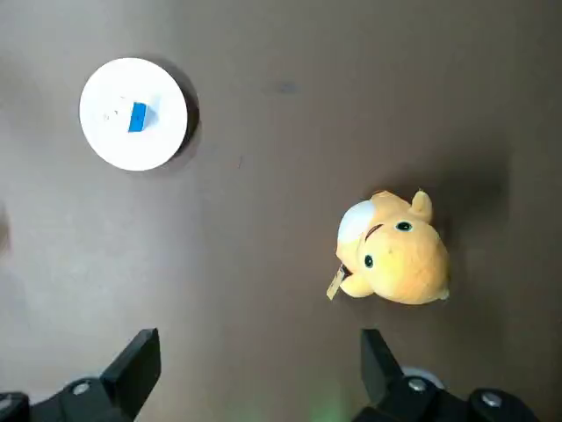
Operator: depth of the yellow plush @ x=395, y=251
Answer in metres.
Robot: 0.394 m
Operator: What depth would a depth sensor at the camera report for the spot at pixel x=462, y=197 in metres?
Robot: 0.600 m
Operator: How much is the distance from the spot at pixel x=38, y=169 to the yellow plush @ x=395, y=251 in metres?
Robot: 0.622 m
Operator: Can you estimate how far the spot at pixel x=450, y=129 is from the spot at pixel x=462, y=197 in metres?
Robot: 0.121 m
Operator: I want to know how far the spot at pixel x=39, y=306 is from the camera. Answer in metres.
Robot: 0.652 m
Operator: The spot at pixel x=450, y=129 is how far from the camera in metres?
Robot: 0.581 m
Operator: Is the spot at pixel x=172, y=218 nearer than 0.9 m to the camera or not?
Robot: Yes
Operator: Where along the depth axis is the spot at pixel x=38, y=169, counting from the camera in metres?
Robot: 0.607 m
